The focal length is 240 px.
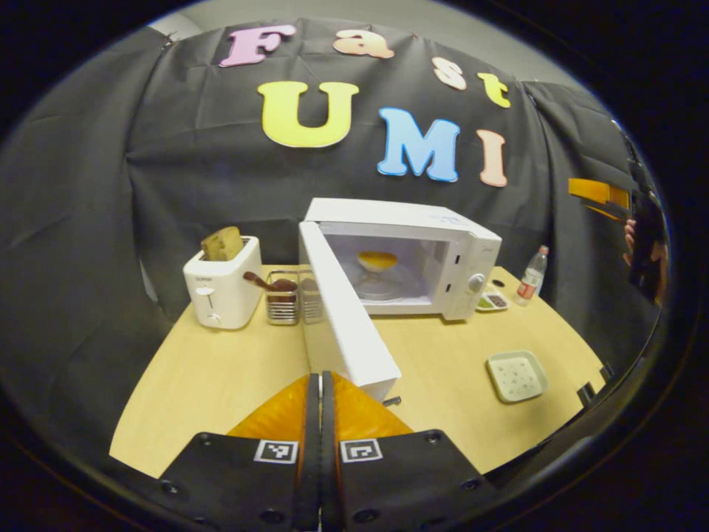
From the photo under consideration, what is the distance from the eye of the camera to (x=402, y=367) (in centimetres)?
43.8

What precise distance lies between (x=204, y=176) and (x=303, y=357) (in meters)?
0.684

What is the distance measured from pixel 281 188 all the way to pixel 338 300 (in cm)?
63.6

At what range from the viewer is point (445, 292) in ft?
1.821

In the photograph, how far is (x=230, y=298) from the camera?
1.428ft

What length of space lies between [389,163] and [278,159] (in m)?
0.391

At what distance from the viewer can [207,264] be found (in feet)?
1.379

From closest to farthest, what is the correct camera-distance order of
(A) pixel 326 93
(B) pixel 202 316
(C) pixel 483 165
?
1. (B) pixel 202 316
2. (A) pixel 326 93
3. (C) pixel 483 165

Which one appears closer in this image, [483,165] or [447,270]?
[447,270]

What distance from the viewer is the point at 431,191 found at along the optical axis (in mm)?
874

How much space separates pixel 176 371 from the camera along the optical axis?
1.064 ft

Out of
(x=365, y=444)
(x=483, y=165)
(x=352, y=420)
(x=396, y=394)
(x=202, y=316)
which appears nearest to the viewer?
(x=365, y=444)

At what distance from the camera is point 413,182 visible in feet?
2.754

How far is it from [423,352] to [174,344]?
1.851 ft

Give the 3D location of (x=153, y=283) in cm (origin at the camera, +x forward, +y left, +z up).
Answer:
(71.4, 82.5, -7.9)

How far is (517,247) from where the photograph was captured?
1.016 m

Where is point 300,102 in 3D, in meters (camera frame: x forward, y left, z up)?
(0.605, 0.155, 0.635)

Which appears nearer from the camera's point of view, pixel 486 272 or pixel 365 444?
pixel 365 444

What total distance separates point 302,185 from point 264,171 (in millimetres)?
136

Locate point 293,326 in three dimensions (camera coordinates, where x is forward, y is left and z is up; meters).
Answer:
(0.529, 0.142, -0.165)

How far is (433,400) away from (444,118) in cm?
104.2

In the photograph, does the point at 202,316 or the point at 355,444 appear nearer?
the point at 355,444

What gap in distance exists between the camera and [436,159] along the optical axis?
31.71 inches
